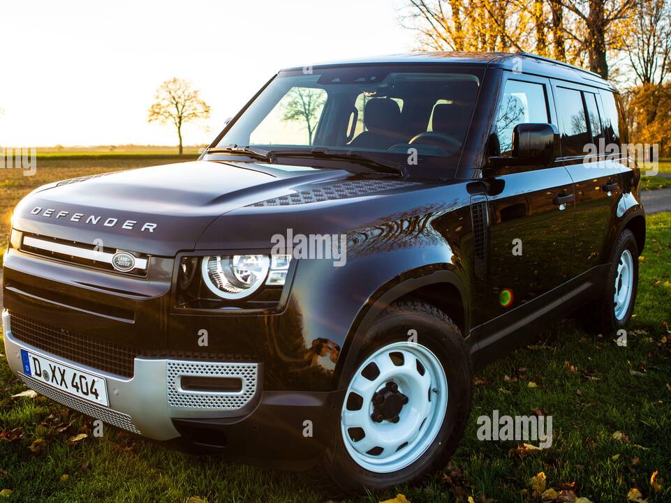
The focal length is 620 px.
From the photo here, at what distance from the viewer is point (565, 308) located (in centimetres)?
464

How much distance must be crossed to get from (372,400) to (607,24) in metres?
17.8

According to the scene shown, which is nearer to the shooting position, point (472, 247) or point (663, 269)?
point (472, 247)

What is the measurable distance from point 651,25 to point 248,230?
58.4 m

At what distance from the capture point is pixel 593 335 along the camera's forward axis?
5.68 metres

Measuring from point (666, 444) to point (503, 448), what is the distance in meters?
0.98

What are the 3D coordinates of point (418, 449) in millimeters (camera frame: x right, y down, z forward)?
(417, 998, 3093)

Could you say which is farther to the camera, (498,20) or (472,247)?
(498,20)

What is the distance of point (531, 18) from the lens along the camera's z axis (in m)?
17.6

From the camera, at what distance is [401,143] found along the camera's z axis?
3653 millimetres

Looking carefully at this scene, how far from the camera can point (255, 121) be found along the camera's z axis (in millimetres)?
4324

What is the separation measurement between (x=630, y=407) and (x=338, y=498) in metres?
2.29

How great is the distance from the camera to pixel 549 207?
13.6ft

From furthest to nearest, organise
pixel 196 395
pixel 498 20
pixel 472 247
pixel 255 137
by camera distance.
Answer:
1. pixel 498 20
2. pixel 255 137
3. pixel 472 247
4. pixel 196 395

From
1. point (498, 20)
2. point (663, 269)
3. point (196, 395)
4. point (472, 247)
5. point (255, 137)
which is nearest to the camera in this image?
point (196, 395)

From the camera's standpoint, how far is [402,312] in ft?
9.29

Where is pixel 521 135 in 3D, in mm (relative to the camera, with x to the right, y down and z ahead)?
(1002, -622, 3420)

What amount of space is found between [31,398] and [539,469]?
3230 mm

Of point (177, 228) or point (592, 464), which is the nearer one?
point (177, 228)

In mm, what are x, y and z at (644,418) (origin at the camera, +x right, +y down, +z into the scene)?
(1984, 1074, 4021)

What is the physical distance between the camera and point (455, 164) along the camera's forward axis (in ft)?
11.3

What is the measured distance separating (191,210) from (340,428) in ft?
3.72

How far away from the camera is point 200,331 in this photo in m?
2.41
